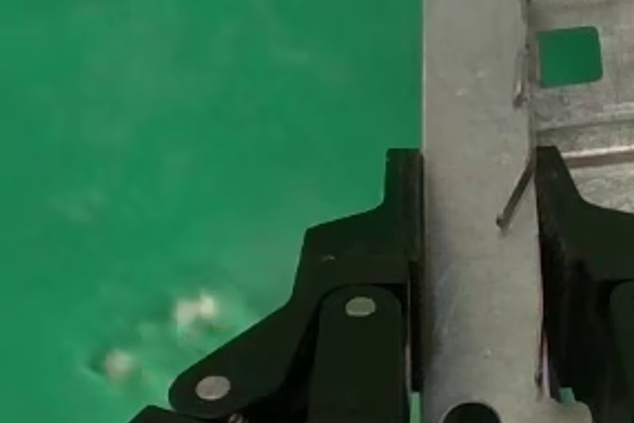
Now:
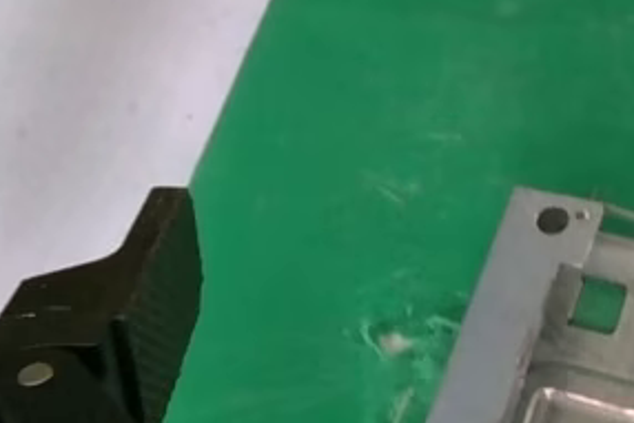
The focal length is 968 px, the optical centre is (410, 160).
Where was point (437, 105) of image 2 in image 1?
[97, 102]
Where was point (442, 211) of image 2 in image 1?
[129, 211]
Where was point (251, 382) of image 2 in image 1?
out of view
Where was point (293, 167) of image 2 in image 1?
out of view
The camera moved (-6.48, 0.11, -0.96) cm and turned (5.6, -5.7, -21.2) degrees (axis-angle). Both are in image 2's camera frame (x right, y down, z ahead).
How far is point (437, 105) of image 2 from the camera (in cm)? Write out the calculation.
Same point in image 1: (97, 102)
Lens distortion: small
Corrected for the turn = (97, 102) rotated by (-5.6, 5.7, 21.2) degrees = (223, 106)
Parallax in x = 223 − 437 = -214 px
Pixels from centre = 223 − 410 = -187 px
Depth = (focal length × move right − pixels from centre × move ahead) / parallax = (968 × (-6.48) − (-187) × (-0.96)) / (-214) = (-6272.64 − 179.52) / (-214) = -6452.16 / (-214) = 30.2 cm
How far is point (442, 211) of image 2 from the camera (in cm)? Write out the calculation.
Same point in image 1: (129, 211)
Lens distortion: small
Corrected for the turn = (129, 211) rotated by (-5.6, 5.7, 21.2) degrees = (211, 216)
Parallax in x = 211 − 442 = -231 px
Pixels from centre = 211 − 410 = -199 px
Depth = (focal length × move right − pixels from centre × move ahead) / parallax = (968 × (-6.48) − (-199) × (-0.96)) / (-231) = (-6272.64 − 191.04) / (-231) = -6463.68 / (-231) = 28.0 cm
